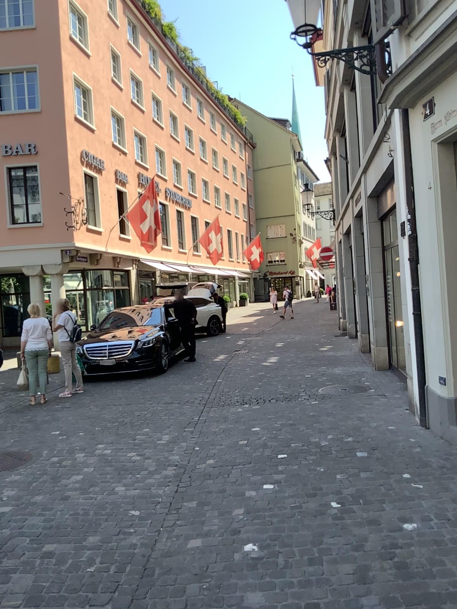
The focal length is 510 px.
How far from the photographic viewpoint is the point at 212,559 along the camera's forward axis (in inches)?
117

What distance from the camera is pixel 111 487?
419cm

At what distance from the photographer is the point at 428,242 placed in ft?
15.3

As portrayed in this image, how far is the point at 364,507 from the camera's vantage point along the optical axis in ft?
11.3

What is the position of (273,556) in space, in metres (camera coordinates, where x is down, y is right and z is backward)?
(1.48, 0.26, -2.94)

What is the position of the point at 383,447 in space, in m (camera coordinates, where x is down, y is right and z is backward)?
(1.32, 1.41, -4.63)

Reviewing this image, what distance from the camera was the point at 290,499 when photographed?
3.68 metres

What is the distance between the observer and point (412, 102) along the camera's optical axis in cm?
484

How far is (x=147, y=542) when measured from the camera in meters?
3.24

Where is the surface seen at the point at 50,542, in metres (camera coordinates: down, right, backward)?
(1.56, -1.17, -3.30)

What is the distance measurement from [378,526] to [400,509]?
0.28m

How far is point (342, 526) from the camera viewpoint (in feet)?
10.5

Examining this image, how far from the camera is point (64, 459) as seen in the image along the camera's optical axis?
16.2 feet

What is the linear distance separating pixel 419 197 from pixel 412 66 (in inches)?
45.9
